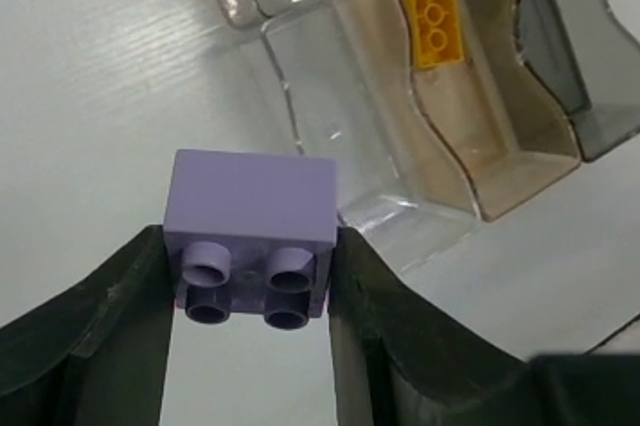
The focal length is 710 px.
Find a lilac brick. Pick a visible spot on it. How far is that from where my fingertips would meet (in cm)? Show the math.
Where the fingertips would meet: at (248, 241), depth ≈ 14.9 cm
Lilac brick: at (248, 218), depth ≈ 12.5 cm
Ahead = object depth - fingertip depth = 12.5 - 14.9 = -2.4 cm
Right of the fingertips ≈ 0.1 cm
Down from the fingertips ≈ -0.7 cm
Straight-line distance = √(ahead² + right² + down²) = √((-2.4)² + 0.1² + (-0.7)²) = 2.5 cm
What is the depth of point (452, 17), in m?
0.441
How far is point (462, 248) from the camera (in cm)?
48.3
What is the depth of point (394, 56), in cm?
44.9
